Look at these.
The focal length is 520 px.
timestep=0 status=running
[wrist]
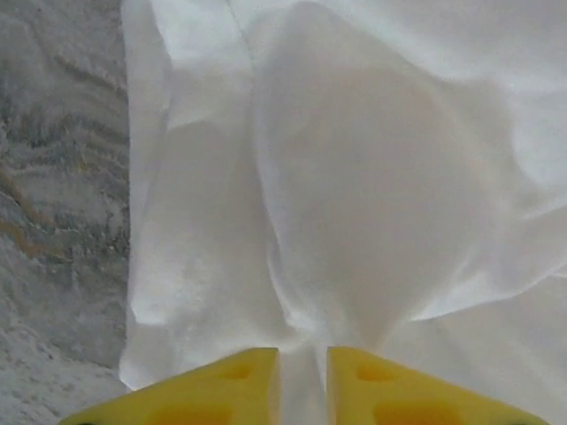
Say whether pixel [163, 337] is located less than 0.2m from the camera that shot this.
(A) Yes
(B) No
A
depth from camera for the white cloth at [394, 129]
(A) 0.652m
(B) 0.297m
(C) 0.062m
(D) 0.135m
D
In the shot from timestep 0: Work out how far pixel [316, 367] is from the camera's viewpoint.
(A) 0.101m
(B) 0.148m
B
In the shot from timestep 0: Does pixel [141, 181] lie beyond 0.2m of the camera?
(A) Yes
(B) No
B
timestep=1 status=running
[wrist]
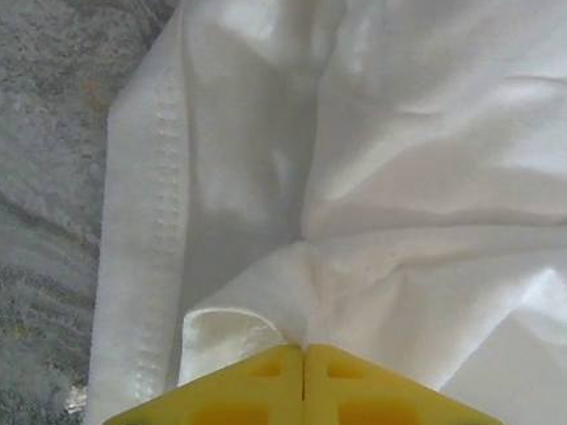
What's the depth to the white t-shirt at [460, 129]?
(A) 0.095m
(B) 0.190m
A
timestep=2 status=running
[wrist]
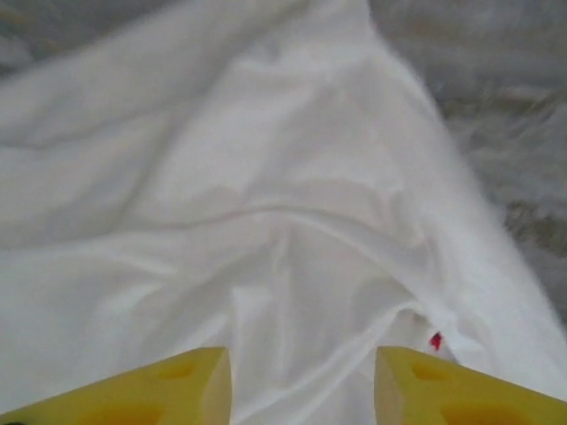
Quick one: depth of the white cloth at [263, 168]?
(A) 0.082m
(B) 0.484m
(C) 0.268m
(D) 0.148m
C
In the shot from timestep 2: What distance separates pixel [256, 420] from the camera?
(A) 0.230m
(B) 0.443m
A
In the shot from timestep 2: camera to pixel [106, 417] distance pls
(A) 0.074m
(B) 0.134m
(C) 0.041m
A
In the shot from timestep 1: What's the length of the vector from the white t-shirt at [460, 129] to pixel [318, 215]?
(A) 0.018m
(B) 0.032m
B
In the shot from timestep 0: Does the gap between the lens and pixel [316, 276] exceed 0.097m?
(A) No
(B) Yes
B
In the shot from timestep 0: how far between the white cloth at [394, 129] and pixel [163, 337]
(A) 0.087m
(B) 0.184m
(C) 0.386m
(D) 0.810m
A
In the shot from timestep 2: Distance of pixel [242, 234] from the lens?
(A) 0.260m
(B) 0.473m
A
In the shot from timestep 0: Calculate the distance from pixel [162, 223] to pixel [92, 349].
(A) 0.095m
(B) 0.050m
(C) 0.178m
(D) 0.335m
B
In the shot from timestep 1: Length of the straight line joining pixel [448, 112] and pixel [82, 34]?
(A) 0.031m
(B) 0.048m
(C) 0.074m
C
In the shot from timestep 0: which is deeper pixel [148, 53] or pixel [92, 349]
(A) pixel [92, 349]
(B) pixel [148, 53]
A
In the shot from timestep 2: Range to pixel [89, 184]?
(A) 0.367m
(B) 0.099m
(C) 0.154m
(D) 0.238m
D
